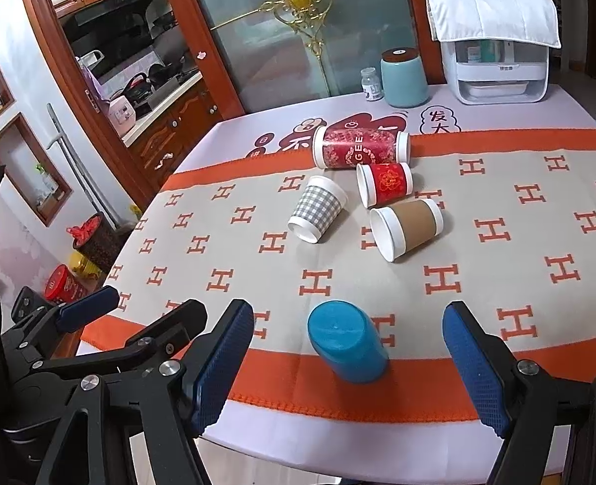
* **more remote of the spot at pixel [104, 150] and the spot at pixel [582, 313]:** The spot at pixel [104, 150]
